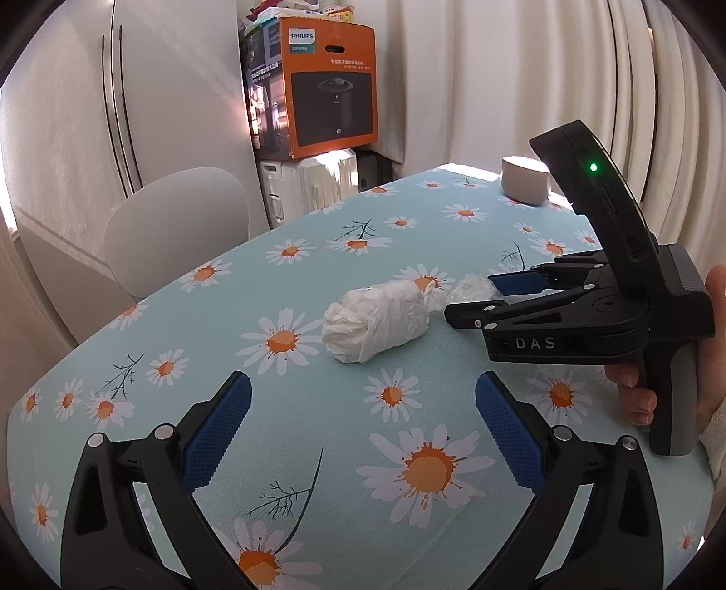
- Which of the two, the point at [278, 135] or the point at [477, 218], is further from the camera?
- The point at [278, 135].
- Camera distance of the plastic wad seen at [472, 288]? No need to be exact. Don't use digits.
- Two hundred seven millimetres.
- Of the point at [439, 484] and the point at [385, 174], is the latter farther from the camera? Answer yes or no.
- Yes.
- Checking: how far is the point at [477, 218] from the plastic wad seen at [472, 288]? No need to be exact. Don't use digits.
- One hundred eighty-nine millimetres.
- Checking: how far is the point at [385, 174] from the point at [548, 91]? No need to be exact. Don't use digits.
- Eight hundred sixty-three millimetres.
